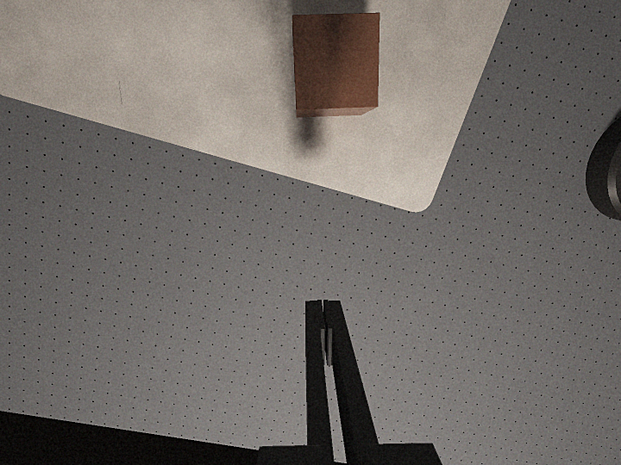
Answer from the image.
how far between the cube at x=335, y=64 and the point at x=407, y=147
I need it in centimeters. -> 8.8 cm.
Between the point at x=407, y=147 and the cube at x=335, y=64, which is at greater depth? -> The point at x=407, y=147.
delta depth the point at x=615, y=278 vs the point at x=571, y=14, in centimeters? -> 5.7 cm.
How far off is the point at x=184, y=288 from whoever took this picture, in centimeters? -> 25.0 cm.
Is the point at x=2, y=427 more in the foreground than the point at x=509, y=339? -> No.
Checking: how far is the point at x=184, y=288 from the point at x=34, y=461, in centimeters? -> 38.0 cm.
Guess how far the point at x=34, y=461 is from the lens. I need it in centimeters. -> 39.1 cm.
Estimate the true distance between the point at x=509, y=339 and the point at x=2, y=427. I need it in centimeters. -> 64.4 cm.
